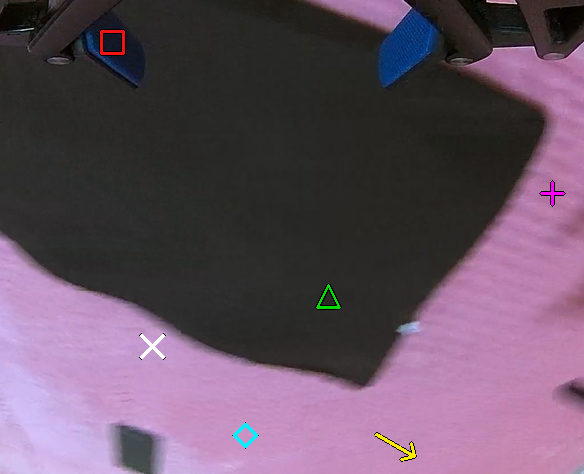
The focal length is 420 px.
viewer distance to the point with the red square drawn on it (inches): 3.6
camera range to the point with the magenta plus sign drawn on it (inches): 11.5
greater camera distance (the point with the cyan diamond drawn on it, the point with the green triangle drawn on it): point with the cyan diamond drawn on it
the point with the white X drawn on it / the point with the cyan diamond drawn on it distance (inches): 7.2
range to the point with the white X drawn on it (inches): 16.9
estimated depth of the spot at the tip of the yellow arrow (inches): 19.1
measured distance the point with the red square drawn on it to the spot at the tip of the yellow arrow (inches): 22.4
